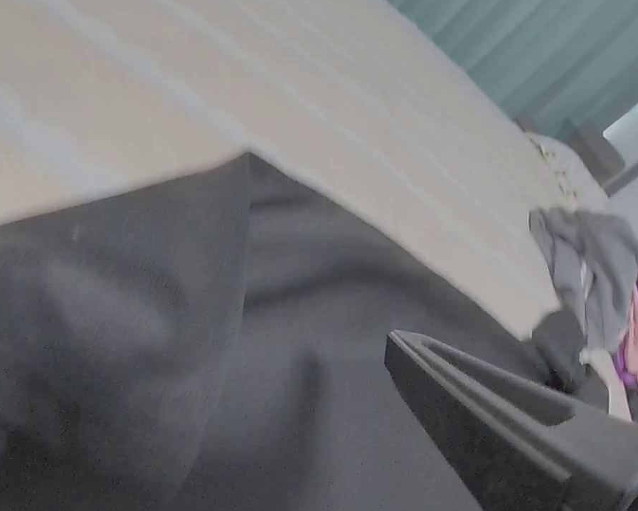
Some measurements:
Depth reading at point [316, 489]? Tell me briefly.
4.9 inches from the camera.
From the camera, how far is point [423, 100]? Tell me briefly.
Depth: 18.6 inches.
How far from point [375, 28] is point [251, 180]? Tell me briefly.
Looks like 20.8 inches.
